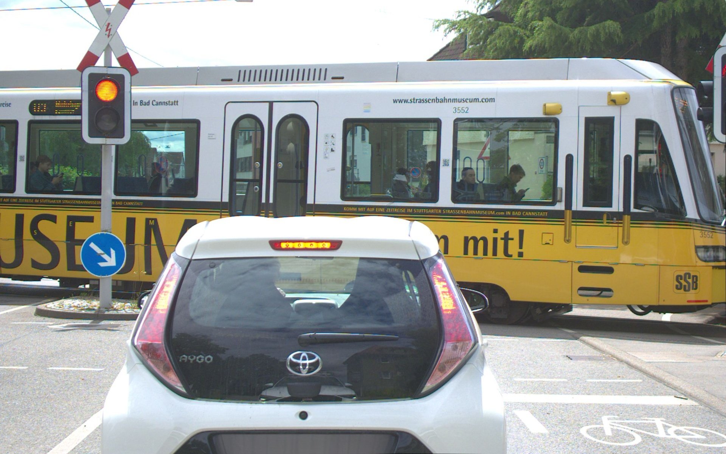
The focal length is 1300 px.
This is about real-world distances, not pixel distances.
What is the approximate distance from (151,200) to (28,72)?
3.40m

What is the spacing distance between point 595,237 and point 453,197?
6.91 feet

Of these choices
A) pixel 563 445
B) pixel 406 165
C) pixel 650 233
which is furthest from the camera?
pixel 406 165

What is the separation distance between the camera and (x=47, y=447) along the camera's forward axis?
8121mm

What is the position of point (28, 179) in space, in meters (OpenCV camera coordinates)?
(-5.40, -0.69, 21.08)

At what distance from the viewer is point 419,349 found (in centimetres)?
498

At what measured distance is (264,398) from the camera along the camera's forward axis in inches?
194

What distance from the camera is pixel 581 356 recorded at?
1438 cm

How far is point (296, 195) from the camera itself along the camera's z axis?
1899 centimetres

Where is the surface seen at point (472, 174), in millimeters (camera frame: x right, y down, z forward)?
(1787, -762, 20609)

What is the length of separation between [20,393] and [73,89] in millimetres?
11201

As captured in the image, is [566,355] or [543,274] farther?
[543,274]

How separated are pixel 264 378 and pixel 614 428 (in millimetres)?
4696

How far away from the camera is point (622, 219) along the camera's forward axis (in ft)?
56.6

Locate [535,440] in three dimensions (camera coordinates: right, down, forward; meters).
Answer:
(1.16, 1.44, 8.59)

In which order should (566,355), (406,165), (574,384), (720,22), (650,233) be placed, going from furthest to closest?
(720,22), (406,165), (650,233), (566,355), (574,384)

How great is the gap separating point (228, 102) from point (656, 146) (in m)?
6.38

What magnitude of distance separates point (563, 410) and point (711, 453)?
1.94m

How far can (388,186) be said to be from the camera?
68.4ft

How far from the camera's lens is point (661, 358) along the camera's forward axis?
13808 millimetres

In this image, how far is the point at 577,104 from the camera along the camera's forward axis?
686 inches

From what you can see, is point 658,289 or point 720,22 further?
point 720,22

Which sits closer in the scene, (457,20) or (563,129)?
(563,129)
